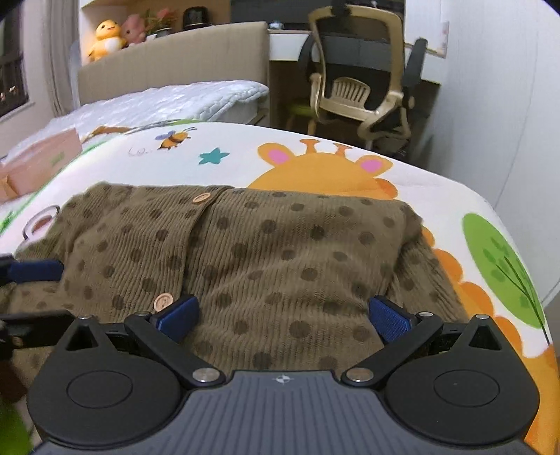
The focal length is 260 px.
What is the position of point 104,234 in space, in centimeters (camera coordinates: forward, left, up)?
(16.3, 13.5, 0.3)

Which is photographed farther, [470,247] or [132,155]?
[132,155]

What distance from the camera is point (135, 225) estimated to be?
164 millimetres

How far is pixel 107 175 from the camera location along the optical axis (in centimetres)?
31.9

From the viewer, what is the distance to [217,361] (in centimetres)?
11.8

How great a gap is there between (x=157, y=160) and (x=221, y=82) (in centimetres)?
100.0

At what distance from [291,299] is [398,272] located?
0.086m

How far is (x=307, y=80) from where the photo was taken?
1128mm

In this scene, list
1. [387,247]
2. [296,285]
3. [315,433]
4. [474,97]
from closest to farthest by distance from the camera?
[315,433] → [296,285] → [387,247] → [474,97]

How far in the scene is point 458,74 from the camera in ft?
2.705

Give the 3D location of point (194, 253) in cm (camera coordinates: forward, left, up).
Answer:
(15.5, 5.5, -0.9)

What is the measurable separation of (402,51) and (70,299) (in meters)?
1.100

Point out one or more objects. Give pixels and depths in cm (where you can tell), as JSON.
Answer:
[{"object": "sleeve", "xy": [424, 266], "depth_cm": 17.9}, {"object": "pink box", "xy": [39, 161]}, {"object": "white quilt", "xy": [182, 102], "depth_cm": 74.4}]

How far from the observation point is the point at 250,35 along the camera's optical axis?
0.997 metres

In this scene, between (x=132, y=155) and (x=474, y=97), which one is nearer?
(x=132, y=155)

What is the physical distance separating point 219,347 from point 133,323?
53 millimetres

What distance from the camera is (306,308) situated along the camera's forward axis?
135 mm

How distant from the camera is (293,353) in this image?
0.120 metres
